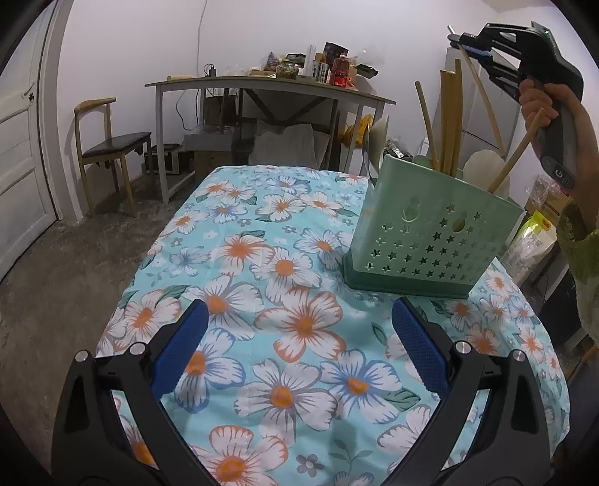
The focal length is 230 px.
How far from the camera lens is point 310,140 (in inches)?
57.02

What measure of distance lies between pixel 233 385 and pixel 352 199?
333mm

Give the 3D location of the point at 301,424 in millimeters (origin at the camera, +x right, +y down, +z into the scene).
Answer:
(1, 123, 115)

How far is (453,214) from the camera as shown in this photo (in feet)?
0.58

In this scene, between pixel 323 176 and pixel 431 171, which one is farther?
pixel 323 176

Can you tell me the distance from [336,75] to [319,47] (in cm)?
91.8

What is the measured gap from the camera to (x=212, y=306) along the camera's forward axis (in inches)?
6.71

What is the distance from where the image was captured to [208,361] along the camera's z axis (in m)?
0.14

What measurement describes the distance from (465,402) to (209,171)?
1.39m

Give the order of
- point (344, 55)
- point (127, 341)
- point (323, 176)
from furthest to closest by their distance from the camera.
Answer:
point (344, 55)
point (323, 176)
point (127, 341)

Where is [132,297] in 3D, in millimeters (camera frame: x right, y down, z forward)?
(-160, 56, 170)

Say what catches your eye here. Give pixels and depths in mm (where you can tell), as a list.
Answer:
- floral-clothed table [262,261]: 218 mm
- wooden chair [108,149]
- pale green utensil holder [430,239]: 197 mm
- white spoon [483,164]: 177 mm
- cluttered desk [269,86]: 828 mm
- white door [22,149]

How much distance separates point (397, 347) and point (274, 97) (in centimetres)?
198.9

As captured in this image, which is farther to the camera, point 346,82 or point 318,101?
point 318,101

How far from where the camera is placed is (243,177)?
41.1 centimetres

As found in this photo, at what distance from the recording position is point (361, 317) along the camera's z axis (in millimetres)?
182

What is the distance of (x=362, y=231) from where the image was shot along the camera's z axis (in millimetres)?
219

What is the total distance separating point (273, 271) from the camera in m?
0.21
